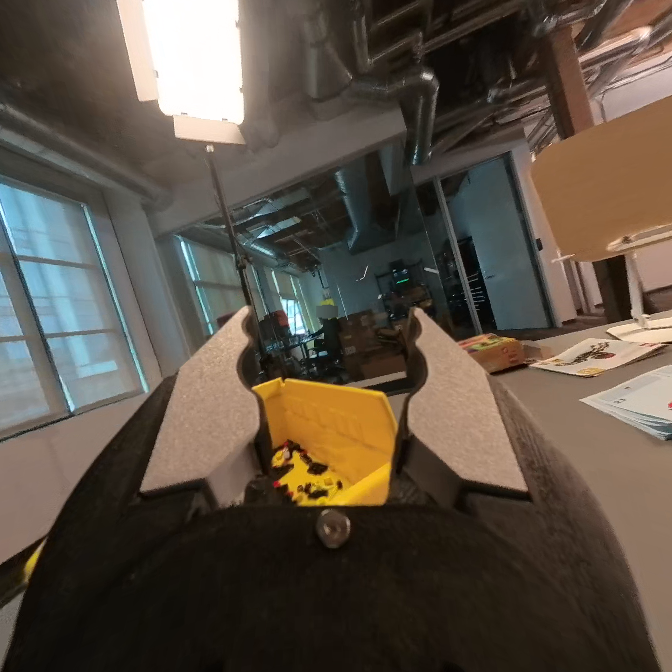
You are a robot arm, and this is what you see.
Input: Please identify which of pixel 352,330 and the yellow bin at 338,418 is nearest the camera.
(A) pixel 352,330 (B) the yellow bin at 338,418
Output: B
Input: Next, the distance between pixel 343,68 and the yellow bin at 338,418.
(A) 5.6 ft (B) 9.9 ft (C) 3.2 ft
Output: B
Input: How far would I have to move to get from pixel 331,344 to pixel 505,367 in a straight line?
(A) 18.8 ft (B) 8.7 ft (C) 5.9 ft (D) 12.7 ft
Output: D
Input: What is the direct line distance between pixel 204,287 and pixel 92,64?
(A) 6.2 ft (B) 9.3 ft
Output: B
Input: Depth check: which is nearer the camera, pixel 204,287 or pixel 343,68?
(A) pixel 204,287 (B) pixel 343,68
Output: B
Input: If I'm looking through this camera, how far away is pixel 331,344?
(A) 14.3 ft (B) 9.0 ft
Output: A
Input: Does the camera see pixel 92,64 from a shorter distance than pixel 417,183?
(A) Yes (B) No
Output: A
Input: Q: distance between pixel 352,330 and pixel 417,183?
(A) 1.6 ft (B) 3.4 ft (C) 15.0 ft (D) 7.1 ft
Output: D
